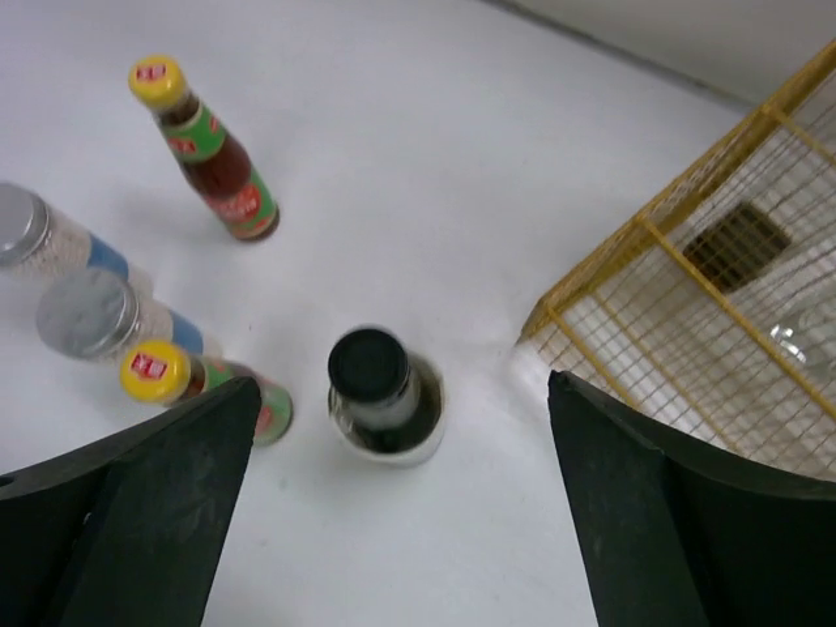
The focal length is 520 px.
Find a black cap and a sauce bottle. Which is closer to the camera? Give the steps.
Black cap: pixel (367, 362), depth ≈ 20.0 cm
Sauce bottle: pixel (216, 163), depth ≈ 38.4 cm
Compare the depths: 20.0 < 38.4
Closer: black cap
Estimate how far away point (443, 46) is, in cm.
55.8
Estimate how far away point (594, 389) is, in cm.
12.5
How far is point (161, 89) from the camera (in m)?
0.317
